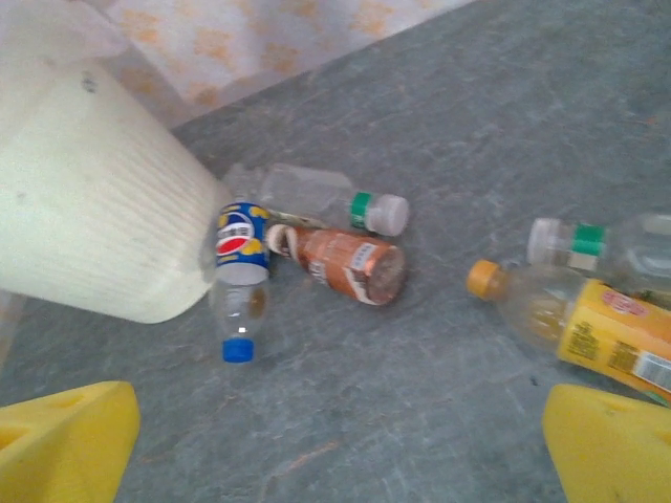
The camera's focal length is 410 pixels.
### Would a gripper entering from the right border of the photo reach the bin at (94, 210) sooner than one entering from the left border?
no

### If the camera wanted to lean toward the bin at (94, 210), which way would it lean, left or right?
left

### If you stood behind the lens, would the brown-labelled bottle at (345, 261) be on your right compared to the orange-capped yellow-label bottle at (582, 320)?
no

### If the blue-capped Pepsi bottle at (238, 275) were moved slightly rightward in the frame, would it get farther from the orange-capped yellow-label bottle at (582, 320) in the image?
no

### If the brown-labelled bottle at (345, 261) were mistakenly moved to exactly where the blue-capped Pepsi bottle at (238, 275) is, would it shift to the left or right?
left

